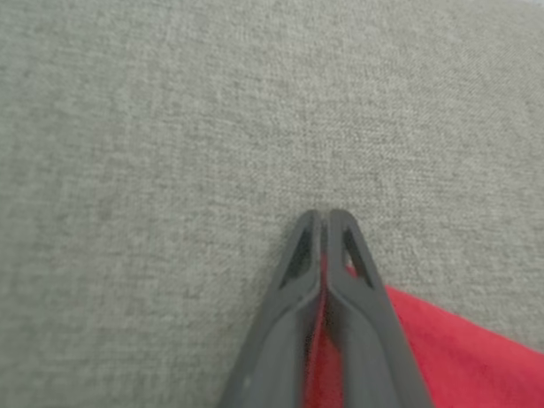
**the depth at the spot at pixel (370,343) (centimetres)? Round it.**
approximately 7 cm

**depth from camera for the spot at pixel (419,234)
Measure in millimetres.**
approximately 100 mm

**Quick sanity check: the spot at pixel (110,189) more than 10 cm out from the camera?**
no

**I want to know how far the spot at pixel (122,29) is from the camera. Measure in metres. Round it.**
approximately 0.10 m

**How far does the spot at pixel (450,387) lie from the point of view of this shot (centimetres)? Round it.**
approximately 8 cm

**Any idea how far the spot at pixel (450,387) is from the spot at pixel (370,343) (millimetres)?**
approximately 31 mm

